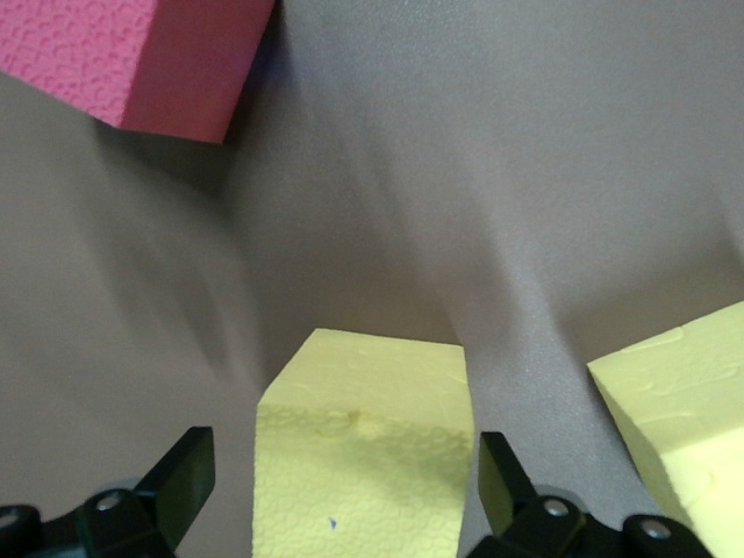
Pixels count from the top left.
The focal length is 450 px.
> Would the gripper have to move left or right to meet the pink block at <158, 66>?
Left
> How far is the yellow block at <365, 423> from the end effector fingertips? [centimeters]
5.4 cm
